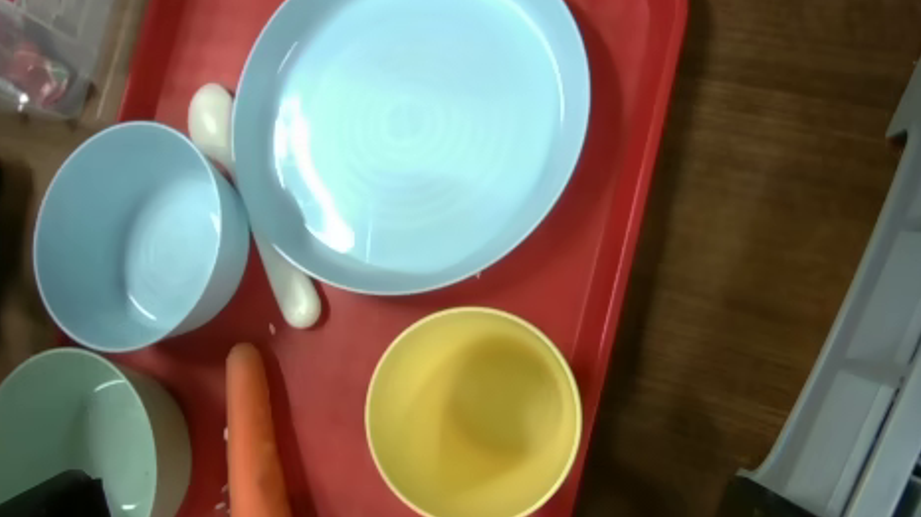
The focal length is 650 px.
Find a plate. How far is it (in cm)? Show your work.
Position in the image: (410, 103)
Endpoints: (232, 113), (589, 113)
Size in the image = 589 - 232 = 357 px
Real size ≈ 18.5 cm
Distance from the camera = focal length * real size / size in the image = 650 * 18.5 / 357 = 33.7 cm
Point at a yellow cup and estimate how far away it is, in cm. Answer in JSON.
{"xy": [474, 416], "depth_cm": 28.8}
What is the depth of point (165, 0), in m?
0.385
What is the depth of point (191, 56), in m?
0.385
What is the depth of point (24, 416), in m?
0.348
